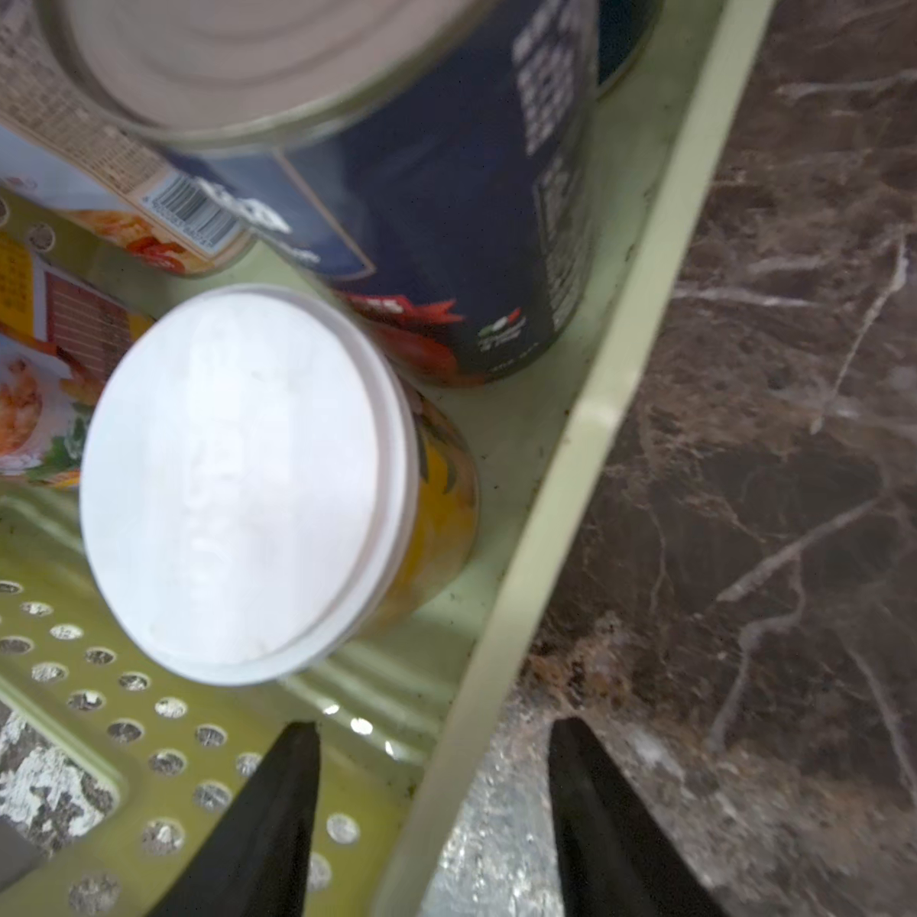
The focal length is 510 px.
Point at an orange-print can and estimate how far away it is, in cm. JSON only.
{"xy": [279, 494], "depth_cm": 8.6}
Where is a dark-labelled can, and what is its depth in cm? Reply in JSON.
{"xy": [381, 128], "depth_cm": 5.8}
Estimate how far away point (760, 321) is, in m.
0.14
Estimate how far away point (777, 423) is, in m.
0.14
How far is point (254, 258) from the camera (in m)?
0.19
